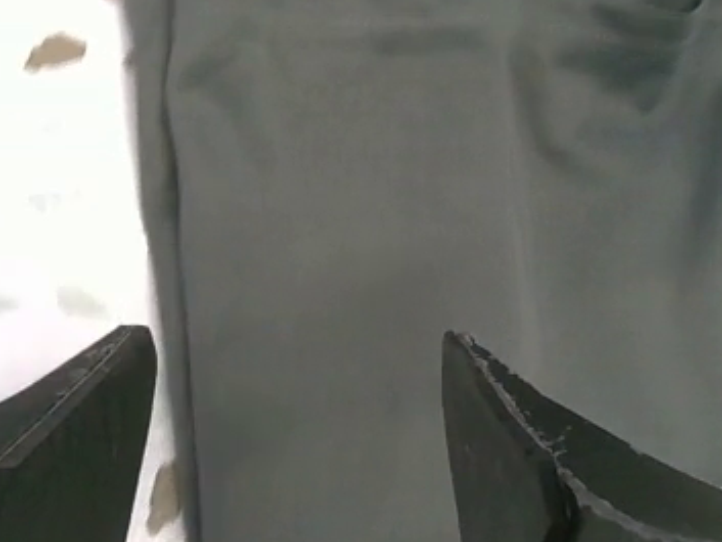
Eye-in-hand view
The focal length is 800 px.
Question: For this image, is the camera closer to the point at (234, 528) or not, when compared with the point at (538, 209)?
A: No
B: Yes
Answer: B: Yes

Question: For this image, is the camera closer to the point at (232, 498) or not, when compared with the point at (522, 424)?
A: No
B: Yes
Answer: A: No

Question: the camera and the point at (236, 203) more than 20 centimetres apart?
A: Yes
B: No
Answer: A: Yes

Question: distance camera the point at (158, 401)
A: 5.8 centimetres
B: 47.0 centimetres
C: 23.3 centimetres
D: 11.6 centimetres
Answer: C: 23.3 centimetres

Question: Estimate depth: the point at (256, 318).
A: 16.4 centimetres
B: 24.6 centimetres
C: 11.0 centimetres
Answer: B: 24.6 centimetres

